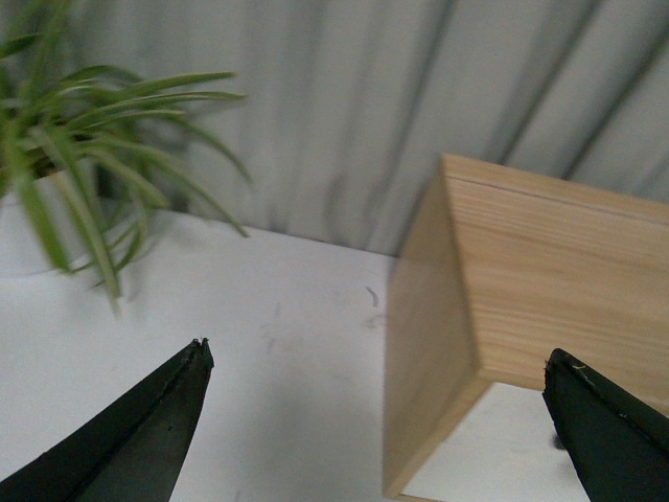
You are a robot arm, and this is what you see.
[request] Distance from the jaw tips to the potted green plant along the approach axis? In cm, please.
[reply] 28.7 centimetres
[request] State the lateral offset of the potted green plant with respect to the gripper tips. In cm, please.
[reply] 25.0 centimetres left
